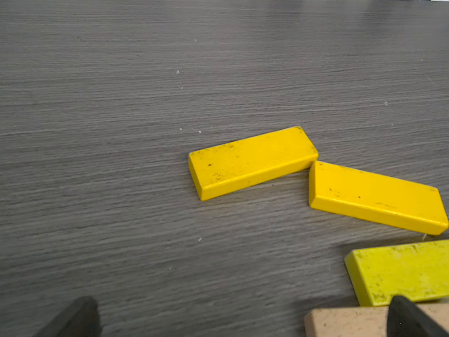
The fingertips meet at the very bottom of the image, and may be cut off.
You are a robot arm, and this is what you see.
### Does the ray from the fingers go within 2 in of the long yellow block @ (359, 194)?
no

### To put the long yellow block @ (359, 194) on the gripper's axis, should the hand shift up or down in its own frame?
It's down in the gripper's frame.

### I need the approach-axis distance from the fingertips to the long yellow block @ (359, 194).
4.1 in from the fingertips.

